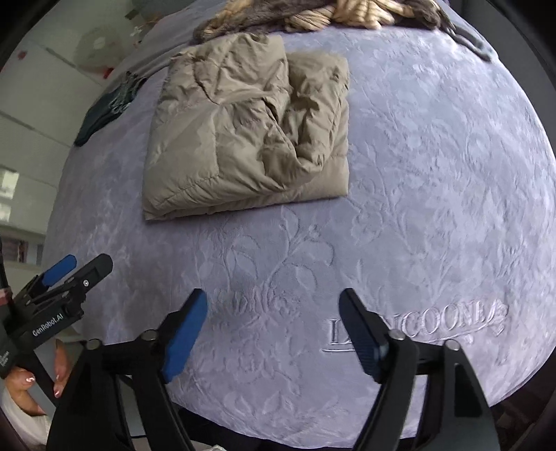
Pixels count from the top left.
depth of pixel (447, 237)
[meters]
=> Approximately 0.184m.
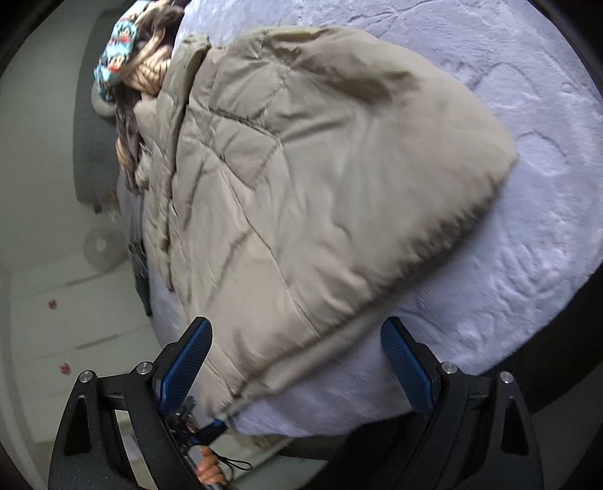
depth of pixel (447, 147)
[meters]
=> Approximately 0.066m.
